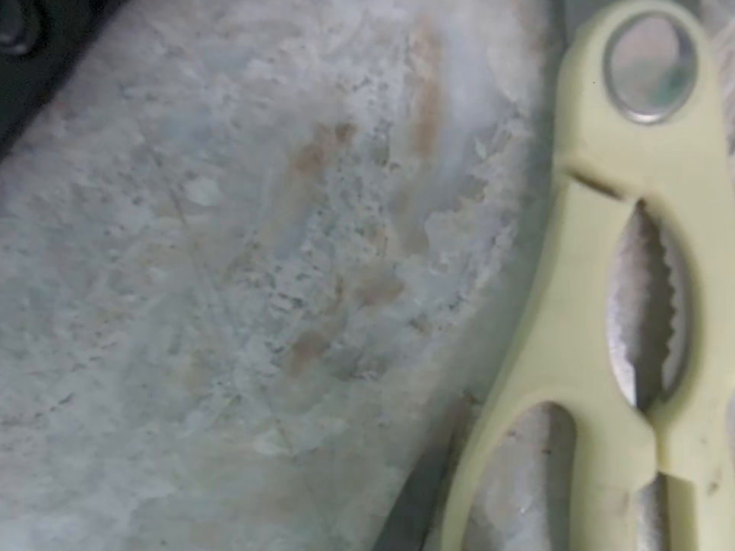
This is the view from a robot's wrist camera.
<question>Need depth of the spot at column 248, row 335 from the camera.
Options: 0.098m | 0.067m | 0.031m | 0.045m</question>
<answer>0.098m</answer>
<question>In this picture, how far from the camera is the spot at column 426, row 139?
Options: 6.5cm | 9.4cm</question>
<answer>9.4cm</answer>
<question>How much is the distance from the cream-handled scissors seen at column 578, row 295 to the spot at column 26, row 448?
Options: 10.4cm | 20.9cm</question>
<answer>10.4cm</answer>
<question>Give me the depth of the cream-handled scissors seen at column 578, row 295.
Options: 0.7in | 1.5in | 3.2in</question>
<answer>3.2in</answer>
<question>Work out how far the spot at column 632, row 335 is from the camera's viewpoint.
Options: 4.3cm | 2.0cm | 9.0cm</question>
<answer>9.0cm</answer>
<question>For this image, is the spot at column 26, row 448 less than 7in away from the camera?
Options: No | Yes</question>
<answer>Yes</answer>
